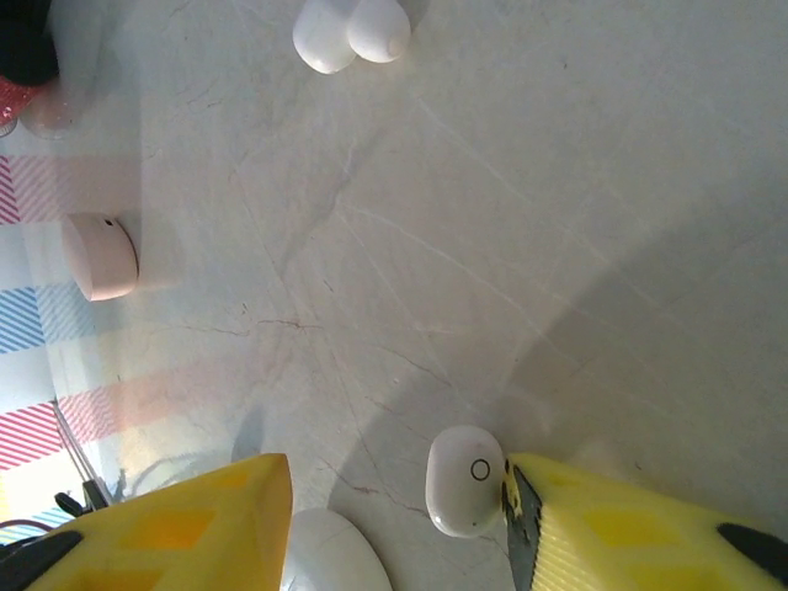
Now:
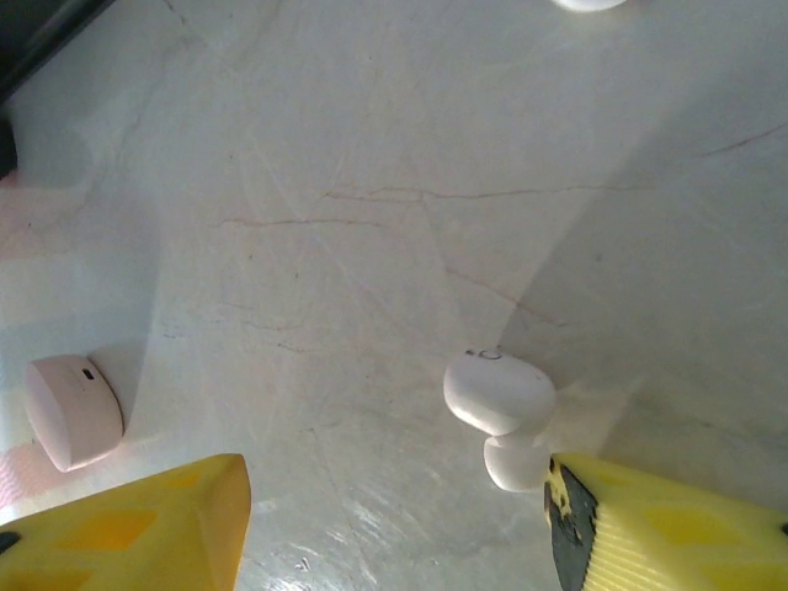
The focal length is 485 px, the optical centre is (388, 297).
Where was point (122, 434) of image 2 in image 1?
[137, 275]
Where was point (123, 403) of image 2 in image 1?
[136, 246]
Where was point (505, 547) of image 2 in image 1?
[351, 191]
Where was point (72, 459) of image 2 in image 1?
[94, 287]
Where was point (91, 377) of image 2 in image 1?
[111, 224]
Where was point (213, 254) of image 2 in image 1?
[169, 58]
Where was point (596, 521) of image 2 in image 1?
on the gripper
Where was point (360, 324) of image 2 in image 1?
[251, 50]
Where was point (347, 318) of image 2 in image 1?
[243, 50]
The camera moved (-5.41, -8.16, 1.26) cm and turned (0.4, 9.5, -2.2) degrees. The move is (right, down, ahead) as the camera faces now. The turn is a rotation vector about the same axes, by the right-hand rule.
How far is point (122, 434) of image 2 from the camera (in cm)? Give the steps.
Match in image 1: (137, 275)
Lens distortion: small
With the camera's turn undone = (137, 275) rotated by (-0.4, -9.5, 2.2) degrees = (26, 264)
Shift in y = 264 - 434 = -170 px
Pixels from centre = 264 - 297 = -33 px
Depth = (focal length × move down - pixels from centre × move ahead) / shift = (485 × (-8.16) - (-33) × 1.26) / (-170) = (-3957.6 - (-41.58)) / (-170) = -3916.02 / (-170) = 23.0 cm
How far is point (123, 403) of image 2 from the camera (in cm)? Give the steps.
Match in image 1: (136, 246)
Lens distortion: small
With the camera's turn undone = (136, 246) rotated by (-0.4, -9.5, 2.2) degrees = (26, 232)
Shift in y = 232 - 403 = -171 px
Pixels from centre = 232 - 297 = -65 px
Depth = (focal length × move down - pixels from centre × move ahead) / shift = (485 × (-8.16) - (-65) × 1.26) / (-171) = (-3957.6 - (-81.9)) / (-171) = -3875.7 / (-171) = 22.7 cm
